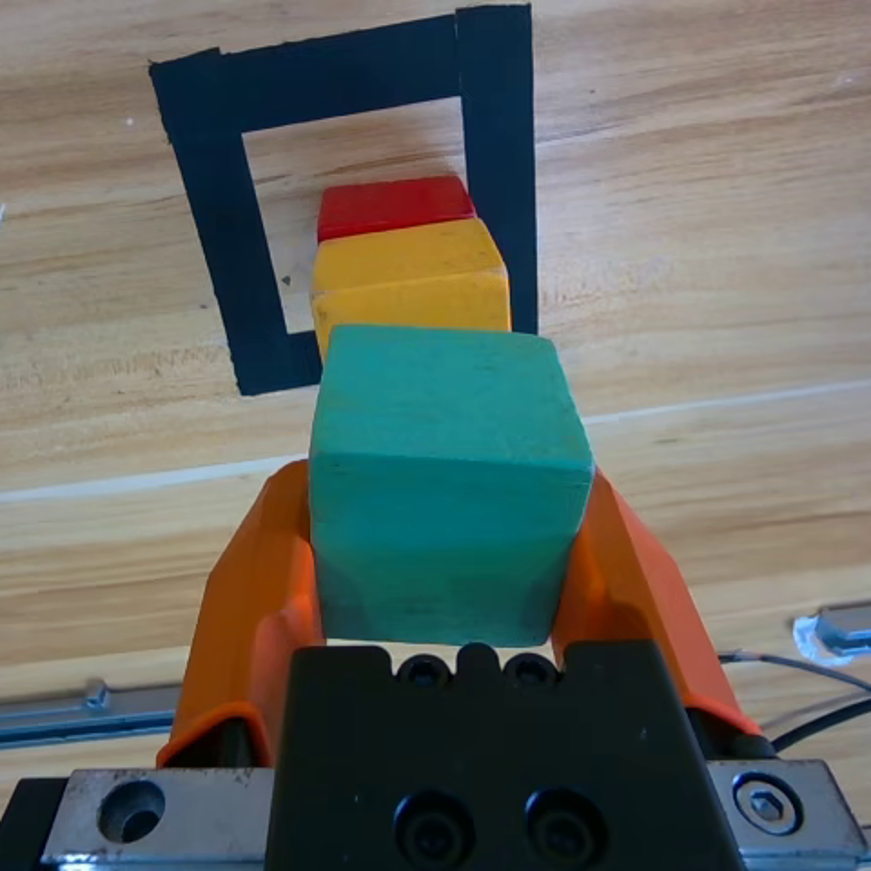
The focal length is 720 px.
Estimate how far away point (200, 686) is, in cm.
9.0
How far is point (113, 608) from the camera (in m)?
0.300
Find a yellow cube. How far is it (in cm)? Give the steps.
Pixel: (432, 273)
Endpoints: (313, 301), (505, 271)
Span in pixels = sqrt((505 - 313)^2 + (301 - 271)^2) = 194 px
Actual span ≈ 3.9 cm
Depth = focal length * actual span / span in pixels = 720 * 3.9 / 194 = 14.5 cm
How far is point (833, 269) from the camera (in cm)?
22.6
